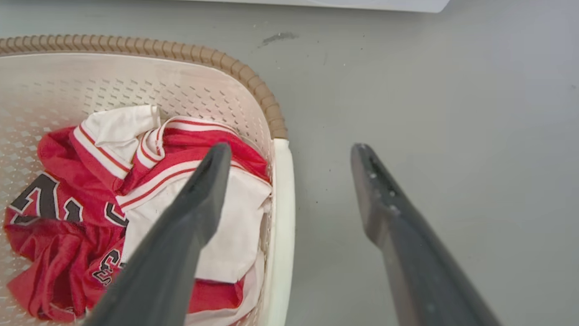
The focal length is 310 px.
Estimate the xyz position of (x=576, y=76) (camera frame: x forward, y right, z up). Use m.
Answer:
(0.341, 0.332, 0.099)

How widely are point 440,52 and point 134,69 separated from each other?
32.9cm

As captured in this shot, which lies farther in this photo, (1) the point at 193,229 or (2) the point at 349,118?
(2) the point at 349,118

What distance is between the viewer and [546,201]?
1.076 ft

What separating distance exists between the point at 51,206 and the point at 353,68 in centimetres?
35.8

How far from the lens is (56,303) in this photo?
11.40 inches

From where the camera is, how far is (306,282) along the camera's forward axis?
0.328m

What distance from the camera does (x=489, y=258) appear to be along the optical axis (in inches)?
12.69

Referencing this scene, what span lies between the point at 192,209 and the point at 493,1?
1.442 ft

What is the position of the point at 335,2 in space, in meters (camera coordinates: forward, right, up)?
(0.328, 0.052, 0.179)

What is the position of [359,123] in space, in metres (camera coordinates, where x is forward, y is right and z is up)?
(0.347, 0.079, 0.046)

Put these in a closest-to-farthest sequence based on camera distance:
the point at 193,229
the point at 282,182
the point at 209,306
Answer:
the point at 193,229, the point at 282,182, the point at 209,306

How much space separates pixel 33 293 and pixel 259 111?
28.6 centimetres

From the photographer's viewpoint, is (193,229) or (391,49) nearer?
(193,229)

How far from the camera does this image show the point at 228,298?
0.289 metres

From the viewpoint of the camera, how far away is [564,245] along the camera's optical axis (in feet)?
1.056

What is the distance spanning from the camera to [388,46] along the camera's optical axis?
0.356 m

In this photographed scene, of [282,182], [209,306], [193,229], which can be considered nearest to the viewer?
[193,229]

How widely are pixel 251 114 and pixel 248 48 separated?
0.166m

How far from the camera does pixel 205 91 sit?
0.815ft

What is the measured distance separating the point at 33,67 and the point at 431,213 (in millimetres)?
395

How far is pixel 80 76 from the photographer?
0.834 ft

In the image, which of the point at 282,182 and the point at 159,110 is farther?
the point at 159,110
